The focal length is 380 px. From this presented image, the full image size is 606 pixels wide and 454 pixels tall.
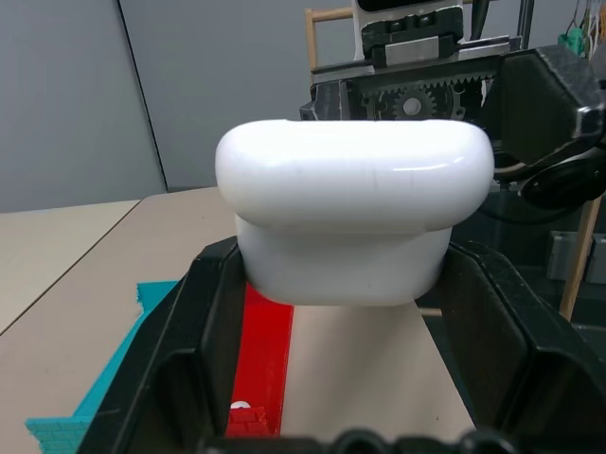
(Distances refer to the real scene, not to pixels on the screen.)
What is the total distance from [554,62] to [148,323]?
0.348 ft

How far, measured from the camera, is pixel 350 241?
0.082 m

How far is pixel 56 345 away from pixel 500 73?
0.409m

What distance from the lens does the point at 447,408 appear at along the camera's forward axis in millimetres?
234

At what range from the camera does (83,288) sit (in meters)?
0.441

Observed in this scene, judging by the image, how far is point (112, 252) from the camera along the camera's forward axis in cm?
52.6

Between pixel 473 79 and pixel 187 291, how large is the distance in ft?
0.392

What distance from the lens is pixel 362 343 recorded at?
0.296 m

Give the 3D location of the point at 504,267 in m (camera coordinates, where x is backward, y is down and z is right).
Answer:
(-0.073, 0.008, 0.040)

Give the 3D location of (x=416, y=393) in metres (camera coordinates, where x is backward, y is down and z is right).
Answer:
(-0.246, 0.110, 0.075)

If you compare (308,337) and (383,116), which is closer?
(383,116)

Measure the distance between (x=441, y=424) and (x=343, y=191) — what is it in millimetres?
216

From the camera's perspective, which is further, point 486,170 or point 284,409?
point 284,409

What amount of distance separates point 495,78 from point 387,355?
0.213m

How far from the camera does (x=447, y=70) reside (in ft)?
0.421

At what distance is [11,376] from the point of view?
0.315 m

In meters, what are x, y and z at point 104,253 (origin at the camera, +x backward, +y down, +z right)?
(-0.523, 0.036, -0.282)

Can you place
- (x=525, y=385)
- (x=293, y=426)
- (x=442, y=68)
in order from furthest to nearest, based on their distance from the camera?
(x=293, y=426) > (x=442, y=68) > (x=525, y=385)

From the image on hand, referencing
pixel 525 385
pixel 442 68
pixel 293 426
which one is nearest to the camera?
pixel 525 385

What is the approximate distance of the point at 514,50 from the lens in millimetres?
119

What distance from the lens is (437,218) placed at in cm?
6.7

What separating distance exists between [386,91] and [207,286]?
10.4 cm

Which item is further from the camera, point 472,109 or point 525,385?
point 472,109
